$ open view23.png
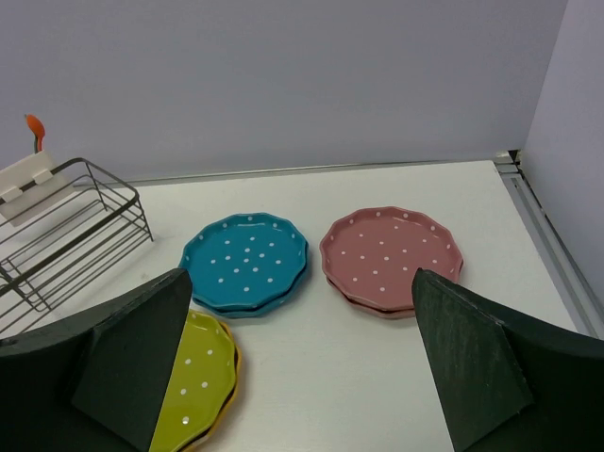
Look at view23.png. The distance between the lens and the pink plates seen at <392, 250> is 54.4 centimetres.
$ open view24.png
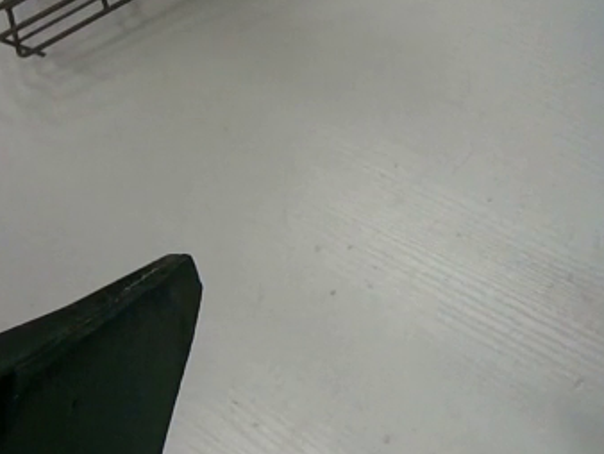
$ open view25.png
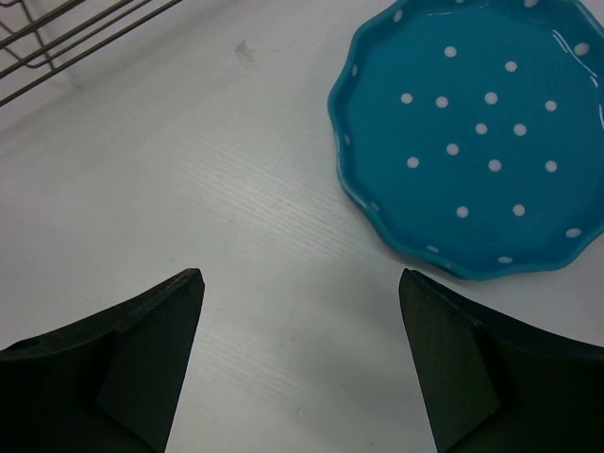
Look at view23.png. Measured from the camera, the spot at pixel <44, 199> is 70.3 centimetres away.
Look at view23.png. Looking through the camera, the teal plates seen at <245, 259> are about 57.7 centimetres away.
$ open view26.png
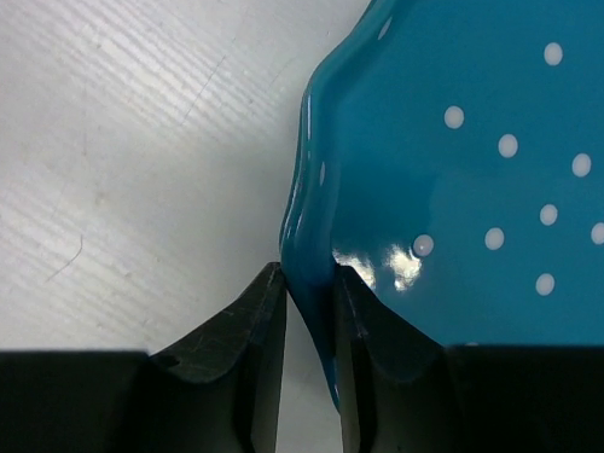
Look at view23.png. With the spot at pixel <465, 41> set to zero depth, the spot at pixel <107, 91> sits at 12.9 centimetres.
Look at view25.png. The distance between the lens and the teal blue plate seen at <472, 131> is 24.1 centimetres.
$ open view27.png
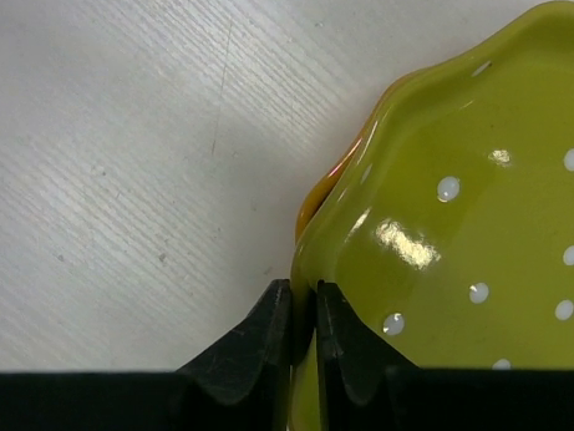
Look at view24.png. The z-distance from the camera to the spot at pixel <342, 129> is 38.8 centimetres.
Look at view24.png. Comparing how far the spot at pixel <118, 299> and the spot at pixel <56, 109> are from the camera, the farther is the spot at pixel <56, 109>.
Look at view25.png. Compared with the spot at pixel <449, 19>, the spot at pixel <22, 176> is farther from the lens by 5.3 centimetres.
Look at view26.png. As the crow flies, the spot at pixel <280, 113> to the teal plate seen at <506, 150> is 8.0 centimetres.
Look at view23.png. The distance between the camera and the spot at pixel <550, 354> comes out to 6.5 centimetres.
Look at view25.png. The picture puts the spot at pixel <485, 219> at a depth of 23.5 centimetres.
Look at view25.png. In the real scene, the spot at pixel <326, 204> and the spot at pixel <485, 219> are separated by 10.6 centimetres, point to point.
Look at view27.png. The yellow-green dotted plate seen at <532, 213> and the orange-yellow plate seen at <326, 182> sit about 7.2 centimetres from each other.
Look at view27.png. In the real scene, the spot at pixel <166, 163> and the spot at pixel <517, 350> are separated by 14.4 centimetres, point to point.
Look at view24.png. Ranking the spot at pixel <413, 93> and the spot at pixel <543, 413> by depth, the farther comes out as the spot at pixel <413, 93>.
